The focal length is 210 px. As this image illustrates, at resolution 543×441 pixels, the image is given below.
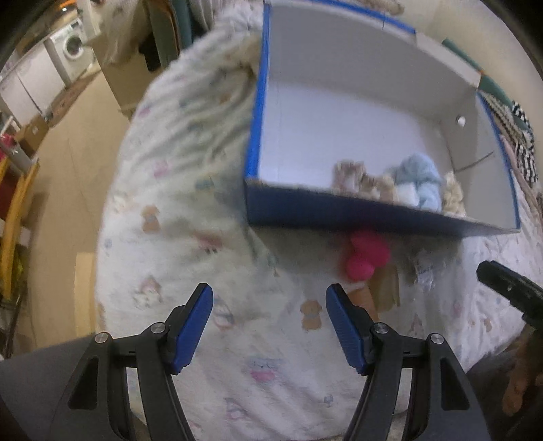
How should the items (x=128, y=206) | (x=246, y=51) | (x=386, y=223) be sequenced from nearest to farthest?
1. (x=386, y=223)
2. (x=128, y=206)
3. (x=246, y=51)

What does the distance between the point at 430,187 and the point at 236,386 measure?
273mm

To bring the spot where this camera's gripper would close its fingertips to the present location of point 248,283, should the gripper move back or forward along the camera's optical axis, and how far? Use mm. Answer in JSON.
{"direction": "forward", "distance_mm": 50}

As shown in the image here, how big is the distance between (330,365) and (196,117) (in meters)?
0.32

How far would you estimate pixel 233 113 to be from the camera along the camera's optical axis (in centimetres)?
24.1

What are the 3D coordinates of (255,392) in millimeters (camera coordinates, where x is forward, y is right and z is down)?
(144, -12, 143)

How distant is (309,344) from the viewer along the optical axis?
6.54 inches

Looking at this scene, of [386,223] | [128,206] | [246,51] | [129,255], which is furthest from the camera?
[246,51]

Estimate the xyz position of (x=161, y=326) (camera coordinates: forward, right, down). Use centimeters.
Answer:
(7.1, -4.4, 3.9)

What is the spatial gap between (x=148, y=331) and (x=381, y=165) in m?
0.28

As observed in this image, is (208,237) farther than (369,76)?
No

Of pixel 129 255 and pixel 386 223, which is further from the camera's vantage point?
pixel 129 255

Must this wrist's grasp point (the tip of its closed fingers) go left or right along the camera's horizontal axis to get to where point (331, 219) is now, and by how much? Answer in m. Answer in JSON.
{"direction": "right", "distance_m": 0.048}

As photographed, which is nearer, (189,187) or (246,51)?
(189,187)

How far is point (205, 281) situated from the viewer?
0.18 meters

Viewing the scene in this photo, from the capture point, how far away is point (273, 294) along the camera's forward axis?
0.18 meters

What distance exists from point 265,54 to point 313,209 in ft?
0.38

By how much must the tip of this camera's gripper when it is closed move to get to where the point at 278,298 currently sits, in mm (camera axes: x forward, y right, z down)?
(49, 8, 25)

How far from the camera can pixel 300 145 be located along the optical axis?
22.6cm

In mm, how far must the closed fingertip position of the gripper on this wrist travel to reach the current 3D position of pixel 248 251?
63

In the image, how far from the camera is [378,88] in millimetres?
229

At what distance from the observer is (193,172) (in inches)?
8.27

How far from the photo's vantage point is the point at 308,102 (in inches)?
9.32

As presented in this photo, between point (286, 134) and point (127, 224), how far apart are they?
20.1 centimetres

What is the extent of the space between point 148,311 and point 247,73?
0.36 m

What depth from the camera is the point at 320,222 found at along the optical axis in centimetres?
16.5

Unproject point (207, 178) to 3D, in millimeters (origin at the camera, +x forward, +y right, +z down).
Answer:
(203, -63, -54)
